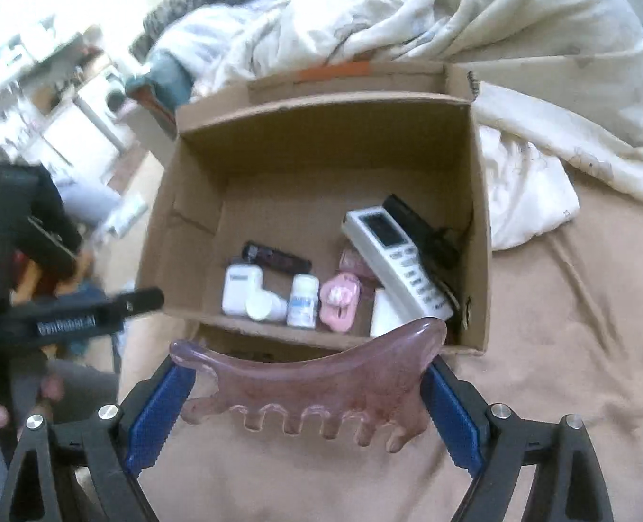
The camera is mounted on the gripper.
Measure pixel (215, 111) to pixel (211, 66), straight line. I need it in cm. No need to be exact. Number only.
30

Locate the brown cardboard box with one point.
(479, 227)

How long would a straight line from the translucent pink toothed scraping comb near (308, 384) to pixel (310, 349) be (cm)? No need to be exact. Number only.
18

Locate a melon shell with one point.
Can't see any melon shell.

